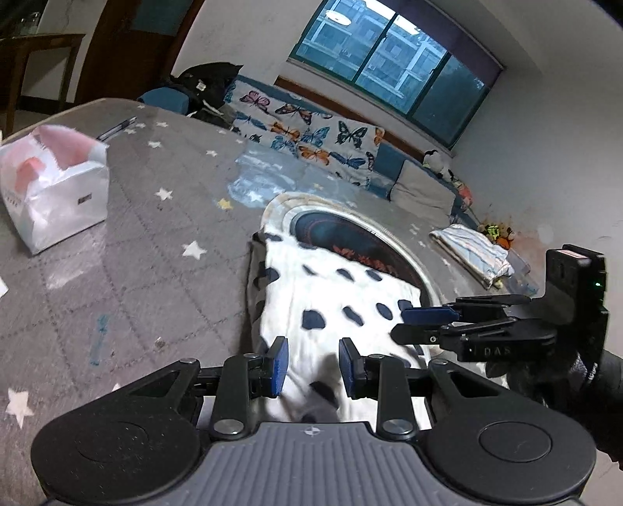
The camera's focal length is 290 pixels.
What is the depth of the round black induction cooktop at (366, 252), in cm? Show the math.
Physical span ≈ 22.0 cm
Edge pixels: (298, 216), (424, 283)
Span in the image = √((424 − 298)² + (283 − 216)²) = 143 px
Depth = focal length × physical span ÷ span in the image = 290 × 22.0 ÷ 143 = 44.6 cm
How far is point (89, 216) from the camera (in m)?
0.197
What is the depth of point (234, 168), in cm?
43.9
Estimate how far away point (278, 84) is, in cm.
198.4
